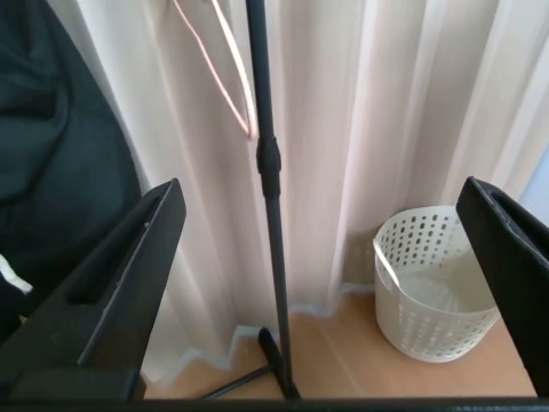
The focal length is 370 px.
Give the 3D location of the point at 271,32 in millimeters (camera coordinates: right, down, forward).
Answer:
(-5, -310, 676)

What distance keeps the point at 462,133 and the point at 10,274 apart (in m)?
0.981

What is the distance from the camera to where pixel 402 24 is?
720mm

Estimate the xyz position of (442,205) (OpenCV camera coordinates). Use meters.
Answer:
(0.521, -0.002, 1.147)

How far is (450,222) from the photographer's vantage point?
1167 millimetres

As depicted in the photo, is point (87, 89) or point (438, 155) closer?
point (87, 89)

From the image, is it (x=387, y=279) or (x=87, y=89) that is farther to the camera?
(x=387, y=279)

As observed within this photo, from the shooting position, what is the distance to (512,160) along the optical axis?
1131 mm

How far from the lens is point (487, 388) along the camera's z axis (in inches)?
41.20

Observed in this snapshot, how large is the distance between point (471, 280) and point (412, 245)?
22.0 centimetres

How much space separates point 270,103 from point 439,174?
755 mm

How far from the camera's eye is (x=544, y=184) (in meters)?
1.215

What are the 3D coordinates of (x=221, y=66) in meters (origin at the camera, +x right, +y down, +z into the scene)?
(-0.087, -0.227, 0.622)

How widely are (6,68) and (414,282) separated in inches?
48.85

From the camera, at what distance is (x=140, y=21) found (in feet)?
1.864

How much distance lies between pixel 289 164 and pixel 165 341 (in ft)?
1.950

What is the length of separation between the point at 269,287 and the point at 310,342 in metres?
0.303

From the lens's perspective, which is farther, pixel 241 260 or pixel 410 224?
pixel 410 224

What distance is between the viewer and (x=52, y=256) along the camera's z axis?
19.09 inches

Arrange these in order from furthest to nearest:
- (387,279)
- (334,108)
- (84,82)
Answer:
(387,279) > (334,108) > (84,82)

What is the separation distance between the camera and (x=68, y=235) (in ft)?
1.663

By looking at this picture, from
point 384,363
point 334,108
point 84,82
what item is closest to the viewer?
point 84,82

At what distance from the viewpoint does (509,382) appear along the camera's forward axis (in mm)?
1054
